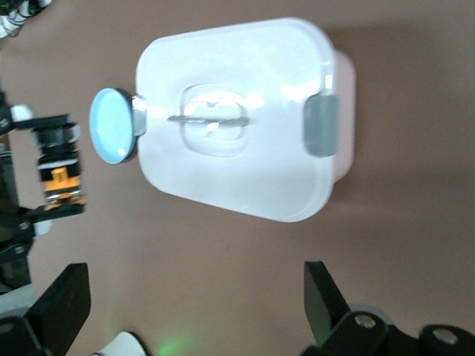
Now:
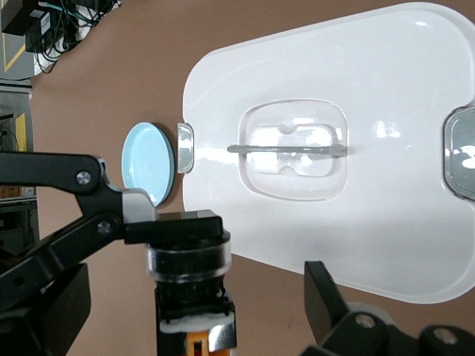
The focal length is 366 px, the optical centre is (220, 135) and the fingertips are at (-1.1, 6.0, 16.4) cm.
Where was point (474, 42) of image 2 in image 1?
[322, 52]
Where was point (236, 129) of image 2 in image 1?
[176, 102]
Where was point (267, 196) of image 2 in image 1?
[198, 153]
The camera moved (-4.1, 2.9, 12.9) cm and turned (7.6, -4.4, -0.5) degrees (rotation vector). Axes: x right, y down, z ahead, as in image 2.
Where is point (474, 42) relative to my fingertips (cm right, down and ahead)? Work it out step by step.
Same point in image 1: (322, 52)
Lens distortion: small
With the camera's turn undone = (322, 52) rotated by (-7.6, 4.4, 0.5) degrees = (351, 101)
Parallax in x = 351 - 474 = -123 px
Pixels from centre = 351 - 220 = 131 px
Depth = (focal length * move right - pixels from centre * move ahead) / parallax = (366 * (-4.1) - 131 * 12.9) / (-123) = (-1500.6 - 1689.9) / (-123) = -3190.5 / (-123) = 25.9 cm
Right of the camera ~ 18.2 cm
Down from the camera ~ -6.6 cm
From the fingertips = (right, down, depth) - fingertips = (18.2, -6.6, 25.9) - (-1.1, 6.0, 16.4) = (19.3, -12.6, 9.5) cm
Would closing now pinch that exact spot? no
